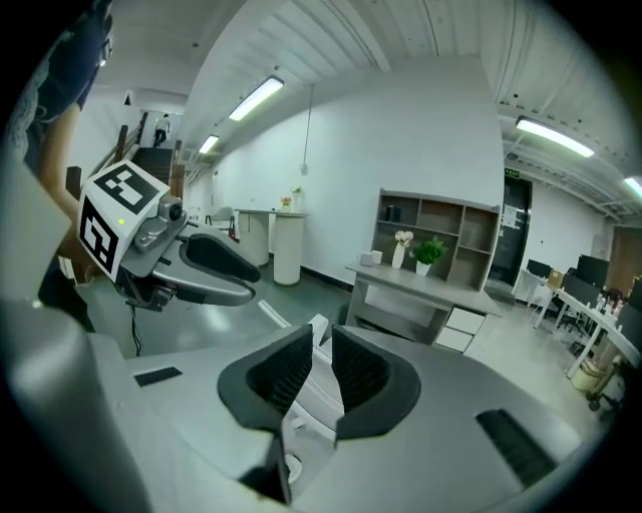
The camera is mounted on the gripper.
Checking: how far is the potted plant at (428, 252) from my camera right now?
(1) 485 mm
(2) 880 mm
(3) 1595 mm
(2) 880 mm
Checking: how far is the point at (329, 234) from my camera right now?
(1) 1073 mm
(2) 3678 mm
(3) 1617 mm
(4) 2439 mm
(3) 1617 mm
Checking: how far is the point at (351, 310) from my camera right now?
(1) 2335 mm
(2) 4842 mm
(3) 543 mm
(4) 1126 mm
(4) 1126 mm
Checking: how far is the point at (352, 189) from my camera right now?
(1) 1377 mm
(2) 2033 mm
(1) 1377 mm
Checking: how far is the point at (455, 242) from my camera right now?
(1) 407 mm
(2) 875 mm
(2) 875 mm
